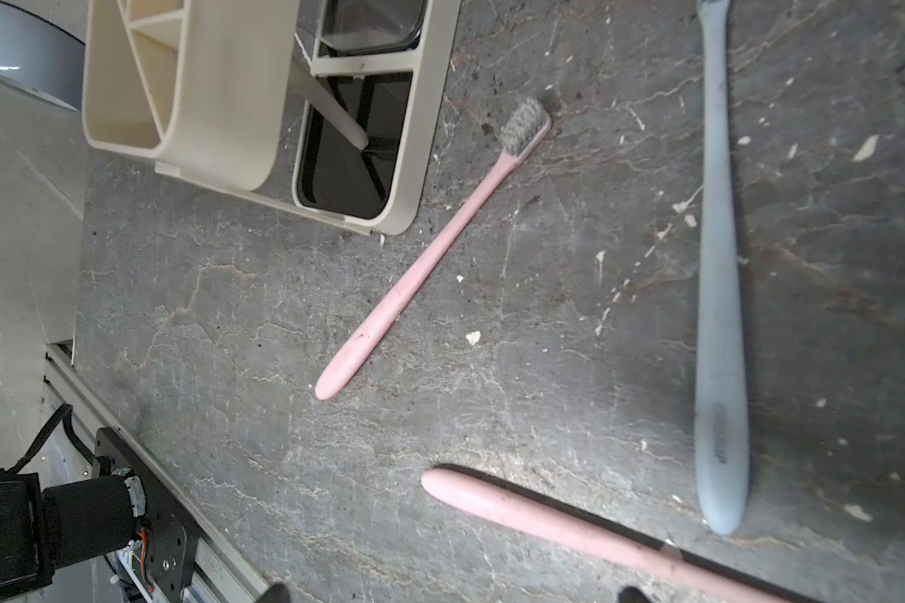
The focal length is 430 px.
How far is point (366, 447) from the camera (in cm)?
24.4
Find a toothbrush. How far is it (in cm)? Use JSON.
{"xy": [527, 127], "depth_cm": 17.2}
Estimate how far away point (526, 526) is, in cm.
18.2
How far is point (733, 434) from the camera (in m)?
0.142
